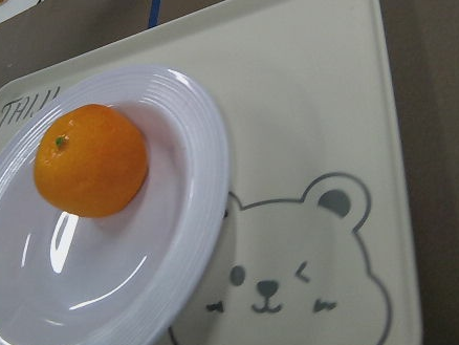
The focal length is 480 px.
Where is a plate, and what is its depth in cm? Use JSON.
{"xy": [51, 287], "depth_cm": 32.5}
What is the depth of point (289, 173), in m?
0.275
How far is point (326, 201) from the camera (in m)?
0.254
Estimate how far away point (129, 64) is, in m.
0.413
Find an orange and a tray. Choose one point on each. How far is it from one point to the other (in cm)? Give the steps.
Orange: pixel (91, 164), depth ≈ 29.6 cm
Tray: pixel (308, 285), depth ≈ 23.6 cm
Difference in the image plane ≈ 12.7 cm
Depth difference = 29.6 - 23.6 = 6.0 cm
Straight-line distance = √(difference in the image plane² + depth difference²) = √(12.7² + 6.0²) = 14.0 cm
